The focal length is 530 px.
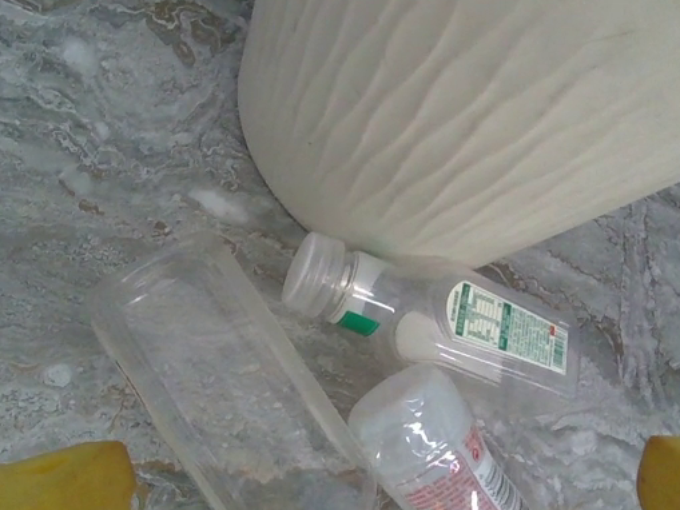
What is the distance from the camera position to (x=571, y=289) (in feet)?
1.228

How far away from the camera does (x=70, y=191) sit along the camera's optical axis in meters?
0.266

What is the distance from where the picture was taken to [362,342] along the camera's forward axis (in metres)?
0.295

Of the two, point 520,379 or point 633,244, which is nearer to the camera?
point 520,379

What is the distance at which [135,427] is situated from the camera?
239 mm

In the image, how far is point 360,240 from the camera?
27.8 cm

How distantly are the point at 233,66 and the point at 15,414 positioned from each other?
222 mm

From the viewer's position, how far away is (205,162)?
299mm

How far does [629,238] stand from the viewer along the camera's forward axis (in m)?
0.421

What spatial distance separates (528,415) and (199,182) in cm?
24.2

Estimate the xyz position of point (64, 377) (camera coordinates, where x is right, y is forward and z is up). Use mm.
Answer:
(-121, 236, -54)

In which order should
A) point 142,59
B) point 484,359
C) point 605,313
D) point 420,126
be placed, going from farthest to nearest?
point 605,313 → point 142,59 → point 484,359 → point 420,126

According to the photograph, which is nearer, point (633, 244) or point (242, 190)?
point (242, 190)

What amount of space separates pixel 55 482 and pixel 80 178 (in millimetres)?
225

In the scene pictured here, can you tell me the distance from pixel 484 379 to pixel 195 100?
0.734ft

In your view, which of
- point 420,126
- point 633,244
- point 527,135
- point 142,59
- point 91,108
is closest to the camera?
point 527,135

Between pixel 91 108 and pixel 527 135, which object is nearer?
pixel 527 135

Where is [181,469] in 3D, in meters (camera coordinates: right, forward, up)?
(-0.072, 0.239, -0.098)

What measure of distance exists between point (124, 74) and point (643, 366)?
39.9 cm

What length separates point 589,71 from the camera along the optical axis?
0.141m

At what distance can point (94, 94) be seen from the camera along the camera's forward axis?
289 millimetres

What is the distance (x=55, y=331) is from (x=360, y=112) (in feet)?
0.545

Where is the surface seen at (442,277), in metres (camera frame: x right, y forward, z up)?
(0.052, 0.263, -0.011)
